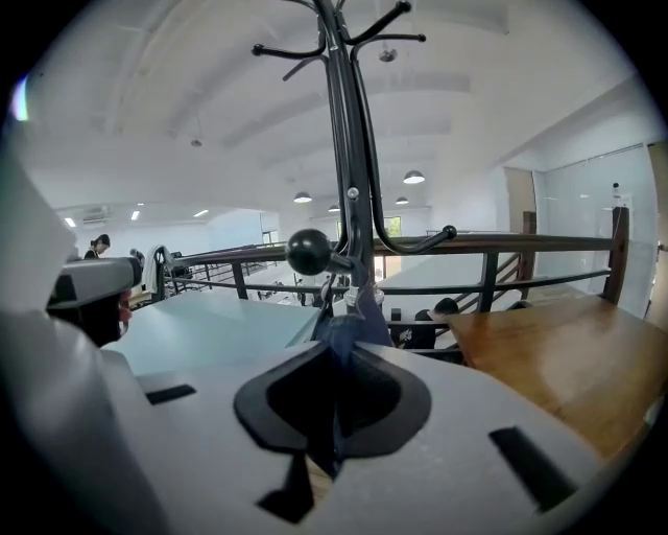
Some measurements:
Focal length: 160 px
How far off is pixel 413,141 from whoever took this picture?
It's about 334 cm away.
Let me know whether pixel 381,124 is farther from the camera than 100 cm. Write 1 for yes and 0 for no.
1
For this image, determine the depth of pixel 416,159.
That's 409 cm.
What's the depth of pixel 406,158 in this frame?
Roughly 411 cm.
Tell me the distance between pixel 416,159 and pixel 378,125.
Just about 194 cm.
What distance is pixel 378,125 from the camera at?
Estimated at 292 cm.
